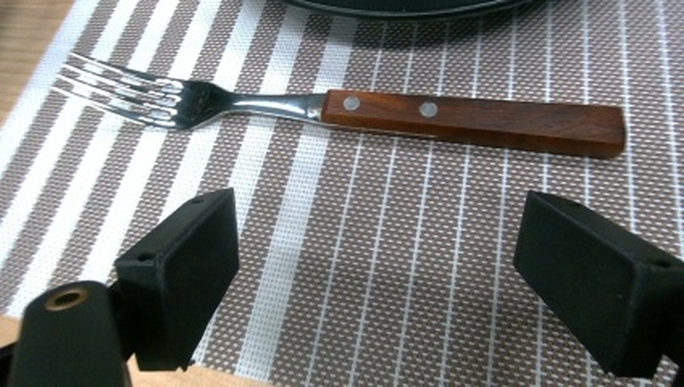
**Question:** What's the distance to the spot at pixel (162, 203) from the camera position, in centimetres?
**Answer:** 13.2 centimetres

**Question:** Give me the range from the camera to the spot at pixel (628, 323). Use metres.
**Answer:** 0.060 metres

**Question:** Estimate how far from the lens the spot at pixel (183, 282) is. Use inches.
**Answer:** 2.7 inches

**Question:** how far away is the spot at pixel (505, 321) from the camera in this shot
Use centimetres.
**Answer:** 10.3 centimetres

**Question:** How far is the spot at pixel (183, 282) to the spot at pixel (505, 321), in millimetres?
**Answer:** 89 millimetres

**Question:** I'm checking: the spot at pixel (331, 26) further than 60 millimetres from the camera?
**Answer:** Yes

